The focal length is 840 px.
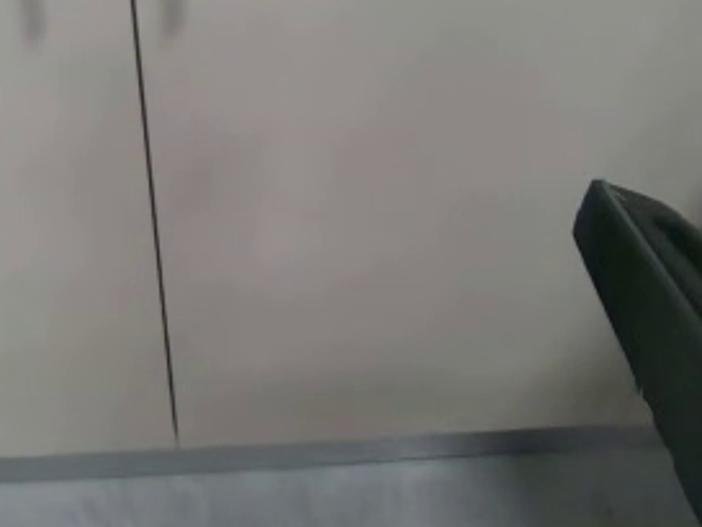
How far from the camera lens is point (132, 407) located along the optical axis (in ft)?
2.157

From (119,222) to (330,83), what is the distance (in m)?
0.159

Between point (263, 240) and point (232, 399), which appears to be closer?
point (263, 240)

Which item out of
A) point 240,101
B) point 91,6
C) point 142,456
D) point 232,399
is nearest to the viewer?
point 91,6

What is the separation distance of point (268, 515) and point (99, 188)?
1.342 feet

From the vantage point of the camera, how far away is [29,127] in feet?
1.547

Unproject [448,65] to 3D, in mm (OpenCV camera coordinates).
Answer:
(53, -113, 501)

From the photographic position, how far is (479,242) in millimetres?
600

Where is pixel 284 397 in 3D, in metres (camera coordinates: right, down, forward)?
(-0.055, 0.105, 0.680)

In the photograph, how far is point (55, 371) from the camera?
61.5 centimetres

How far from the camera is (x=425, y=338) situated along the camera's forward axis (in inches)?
25.96

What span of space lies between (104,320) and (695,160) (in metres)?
0.403

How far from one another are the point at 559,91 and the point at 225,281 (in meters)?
0.242

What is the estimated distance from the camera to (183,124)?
492 millimetres

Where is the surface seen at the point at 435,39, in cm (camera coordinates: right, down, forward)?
(4.5, -12.5, 48.8)

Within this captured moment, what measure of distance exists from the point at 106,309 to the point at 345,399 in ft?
0.703

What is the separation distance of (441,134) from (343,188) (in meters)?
0.068

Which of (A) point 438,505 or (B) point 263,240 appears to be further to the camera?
(A) point 438,505

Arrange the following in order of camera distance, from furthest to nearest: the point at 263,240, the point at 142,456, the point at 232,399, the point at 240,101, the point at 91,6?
the point at 142,456
the point at 232,399
the point at 263,240
the point at 240,101
the point at 91,6

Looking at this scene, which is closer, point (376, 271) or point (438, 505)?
point (376, 271)

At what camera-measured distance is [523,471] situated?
854 millimetres

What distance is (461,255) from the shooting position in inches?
23.81

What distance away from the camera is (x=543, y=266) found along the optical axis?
62.7cm
